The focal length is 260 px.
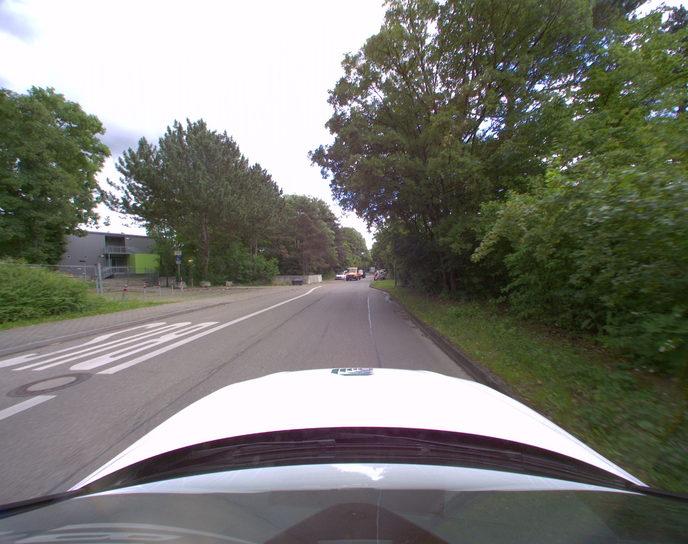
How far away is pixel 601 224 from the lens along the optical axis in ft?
8.28

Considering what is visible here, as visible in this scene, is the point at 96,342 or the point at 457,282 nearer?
the point at 96,342

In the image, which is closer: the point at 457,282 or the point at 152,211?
the point at 457,282

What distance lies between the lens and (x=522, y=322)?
214 inches

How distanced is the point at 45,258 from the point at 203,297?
51.3ft

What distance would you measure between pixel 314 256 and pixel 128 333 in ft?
97.1

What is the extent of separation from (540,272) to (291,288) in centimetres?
2243

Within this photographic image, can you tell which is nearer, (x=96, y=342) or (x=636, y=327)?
(x=636, y=327)

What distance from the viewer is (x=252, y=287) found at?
24544 millimetres

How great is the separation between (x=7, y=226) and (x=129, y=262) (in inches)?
1122

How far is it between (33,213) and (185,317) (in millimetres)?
21088

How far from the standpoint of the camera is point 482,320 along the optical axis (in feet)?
19.0

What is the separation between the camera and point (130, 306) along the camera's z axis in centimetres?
1094

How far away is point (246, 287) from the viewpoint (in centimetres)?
2423

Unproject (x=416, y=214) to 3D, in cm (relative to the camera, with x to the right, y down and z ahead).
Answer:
(397, -328, 1521)

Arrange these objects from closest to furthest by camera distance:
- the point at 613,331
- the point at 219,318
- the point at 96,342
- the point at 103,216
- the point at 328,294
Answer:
the point at 613,331 → the point at 96,342 → the point at 219,318 → the point at 328,294 → the point at 103,216

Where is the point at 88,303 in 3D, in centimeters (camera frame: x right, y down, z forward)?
(-981, 122, 971)

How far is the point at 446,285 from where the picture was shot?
10.8 metres

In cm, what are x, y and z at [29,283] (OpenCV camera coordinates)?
(-1033, 43, 833)

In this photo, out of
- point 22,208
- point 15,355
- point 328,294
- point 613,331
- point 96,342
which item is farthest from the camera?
point 22,208

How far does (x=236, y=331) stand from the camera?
6728 millimetres

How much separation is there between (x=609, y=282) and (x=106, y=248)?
5693 cm

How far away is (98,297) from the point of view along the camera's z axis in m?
10.5
